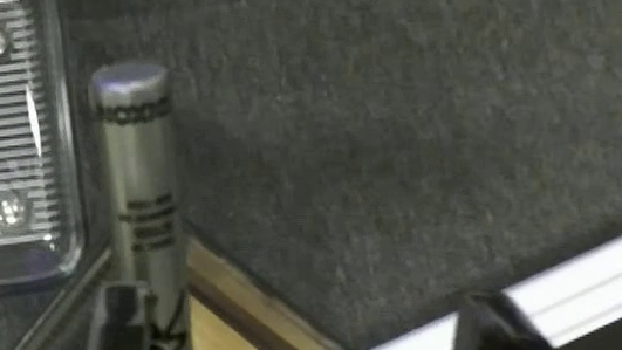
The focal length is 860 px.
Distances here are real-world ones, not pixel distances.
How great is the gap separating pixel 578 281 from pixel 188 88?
0.126 m

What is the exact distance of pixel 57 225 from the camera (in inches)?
9.68

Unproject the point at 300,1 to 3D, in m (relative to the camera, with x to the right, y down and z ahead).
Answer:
(-0.004, -0.052, 0.268)

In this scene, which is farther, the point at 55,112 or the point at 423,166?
the point at 423,166

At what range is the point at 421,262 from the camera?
0.873 ft

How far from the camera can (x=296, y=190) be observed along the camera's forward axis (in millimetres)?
262

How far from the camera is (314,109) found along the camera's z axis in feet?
0.871

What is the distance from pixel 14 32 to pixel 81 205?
57 mm

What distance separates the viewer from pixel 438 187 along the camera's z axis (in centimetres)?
27.0

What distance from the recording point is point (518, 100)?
277 mm

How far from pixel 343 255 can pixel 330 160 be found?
0.029 meters

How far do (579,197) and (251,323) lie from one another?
108 mm

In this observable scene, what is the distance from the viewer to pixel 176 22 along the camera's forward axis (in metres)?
0.260

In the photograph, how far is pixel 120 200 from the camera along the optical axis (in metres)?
0.158

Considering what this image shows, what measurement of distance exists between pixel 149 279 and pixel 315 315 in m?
0.097

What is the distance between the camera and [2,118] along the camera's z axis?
24.6 cm

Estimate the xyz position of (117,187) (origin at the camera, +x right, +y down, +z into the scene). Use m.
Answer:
(-0.036, 0.002, 0.157)

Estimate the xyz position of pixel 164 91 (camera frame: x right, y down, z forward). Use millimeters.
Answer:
(-26, -15, 152)

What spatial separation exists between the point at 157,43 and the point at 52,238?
6.7cm
